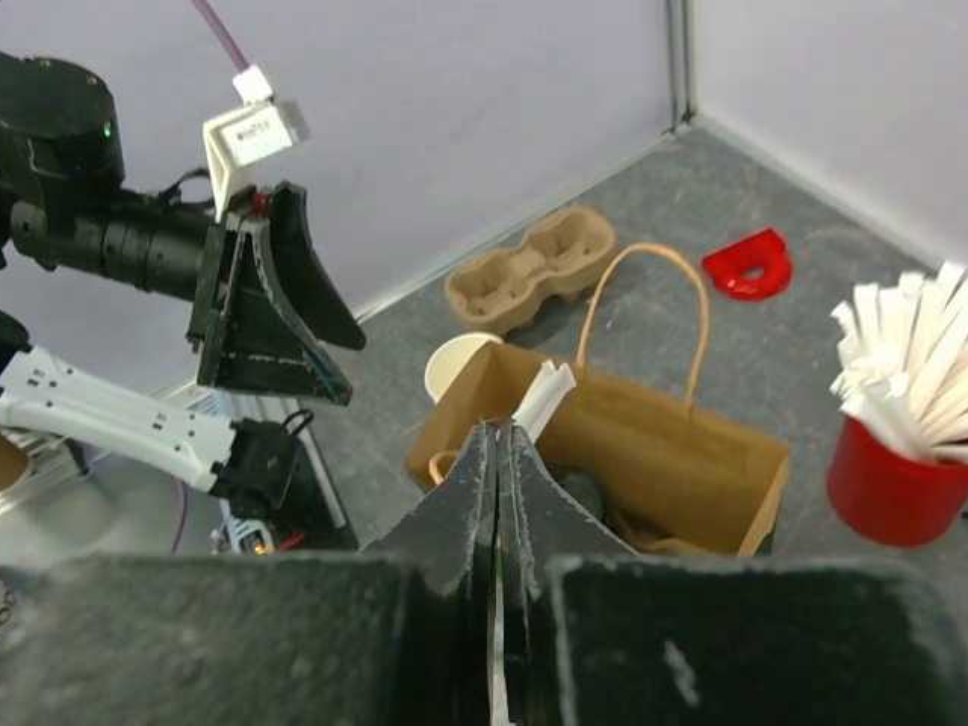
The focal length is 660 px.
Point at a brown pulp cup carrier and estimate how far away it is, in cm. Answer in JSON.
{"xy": [498, 288], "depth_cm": 82.3}
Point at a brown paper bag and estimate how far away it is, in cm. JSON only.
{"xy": [690, 469], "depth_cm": 45.6}
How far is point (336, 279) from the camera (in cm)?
94.2
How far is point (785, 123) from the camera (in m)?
0.856
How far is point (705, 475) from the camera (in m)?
0.447
